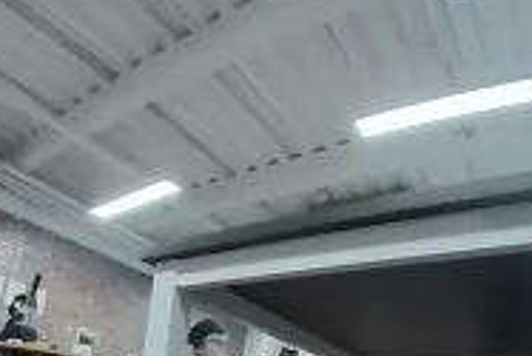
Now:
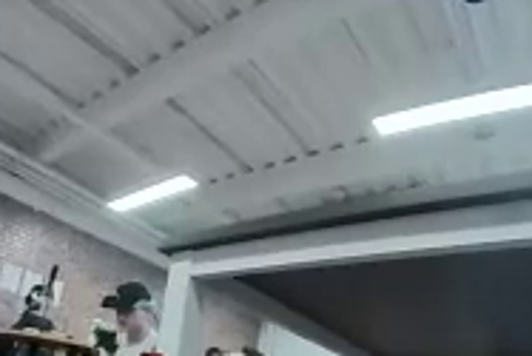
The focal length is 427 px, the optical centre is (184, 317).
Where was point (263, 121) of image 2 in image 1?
[245, 124]
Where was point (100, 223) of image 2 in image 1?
[84, 230]
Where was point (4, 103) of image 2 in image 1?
out of view
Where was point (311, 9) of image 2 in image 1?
[292, 12]
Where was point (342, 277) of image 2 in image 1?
[332, 284]
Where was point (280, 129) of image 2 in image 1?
[262, 133]
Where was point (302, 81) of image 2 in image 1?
[284, 84]
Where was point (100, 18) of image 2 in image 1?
[80, 23]
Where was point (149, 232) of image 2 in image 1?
[133, 239]
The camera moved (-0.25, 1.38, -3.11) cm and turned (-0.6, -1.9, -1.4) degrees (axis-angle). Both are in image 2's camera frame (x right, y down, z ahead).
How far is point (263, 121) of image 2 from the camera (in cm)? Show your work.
Same point in image 1: (245, 124)
Lens distortion: too large to triangulate
Depth ≈ 372.5 cm
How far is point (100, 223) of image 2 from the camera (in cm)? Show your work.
Same point in image 1: (84, 230)
Lens distortion: small
Corrected for the turn = (84, 230) rotated by (0.6, 1.9, 1.4) degrees = (101, 224)
Parallax in x = 101 - 100 = 1 px, too small to triangulate
Depth ≈ 545.7 cm
